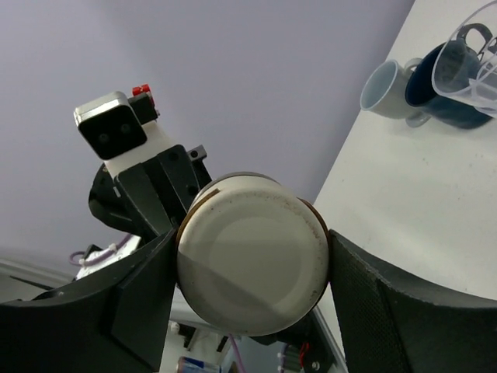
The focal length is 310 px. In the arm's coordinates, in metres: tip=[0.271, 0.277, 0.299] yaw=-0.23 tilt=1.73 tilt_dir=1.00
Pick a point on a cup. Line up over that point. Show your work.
Cup: pixel (251, 264)
Where the gripper would land: right of the image
Gap right in the image ~ 0.004 m
Gap up in the image ~ -0.032 m
Image right, in the arm's axes = (cos(yaw), sin(yaw)) = (cos(-0.23), sin(-0.23)) = (0.974, -0.228)
Image up, in the arm's axes = (-sin(yaw), cos(yaw)) = (0.228, 0.974)
Move = gap right * image right + gap up * image up = 0.004 * (0.974, -0.228) + (-0.032) * (0.228, 0.974) = (-0.003, -0.032) m
Goal = tip + move = (0.271, 0.277) + (-0.003, -0.032) = (0.268, 0.245) m
Distance to move = sqrt((-0.003)**2 + (-0.032)**2) = 0.032 m
Already lined up (within 0.02 m)? 0.032 >= 0.02, so no
